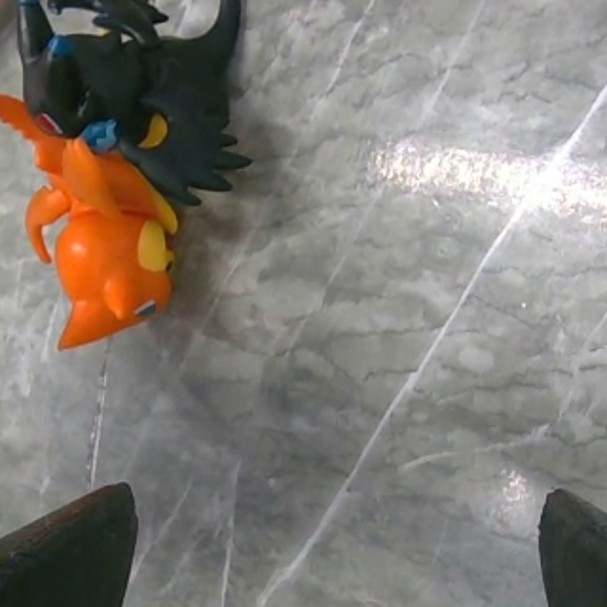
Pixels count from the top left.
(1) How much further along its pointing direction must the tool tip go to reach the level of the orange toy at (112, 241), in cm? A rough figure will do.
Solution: 11
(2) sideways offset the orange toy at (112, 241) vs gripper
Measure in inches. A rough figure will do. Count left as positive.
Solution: 3
